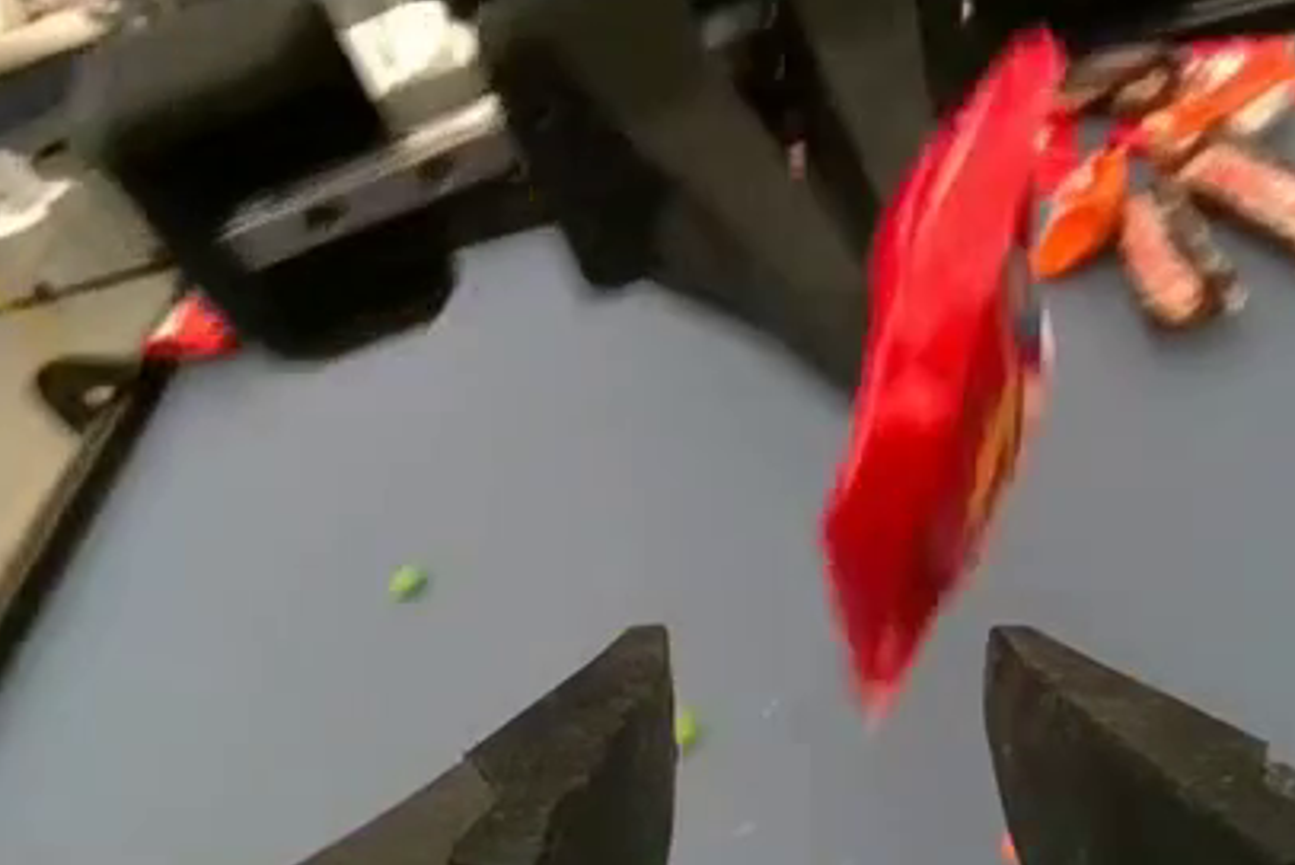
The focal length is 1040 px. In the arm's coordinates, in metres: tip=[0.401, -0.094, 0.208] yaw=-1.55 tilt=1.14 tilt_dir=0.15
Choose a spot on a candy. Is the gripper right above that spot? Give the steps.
Candy: pixel (942, 375)
Spot straight below the gripper: (837, 691)
Error right in the picture: about 0.017 m
Error up in the picture: about 0.016 m
Picture right, in the arm's axes = (cos(yaw), sin(yaw)) = (cos(-1.55), sin(-1.55)) = (0.021, -1.000)
Picture up, in the arm's axes = (-sin(yaw), cos(yaw)) = (1.000, 0.021)
Move = error right * picture right + error up * picture up = 0.017 * (0.021, -1.000) + 0.016 * (1.000, 0.021) = (0.016, -0.017) m
Target = tip + move = (0.401, -0.094) + (0.016, -0.017) = (0.417, -0.111) m
Distance to move = sqrt(0.016^2 + (-0.017)^2) = 0.023 m
Lined up (within 0.02 m)? 0.023 >= 0.02, so no
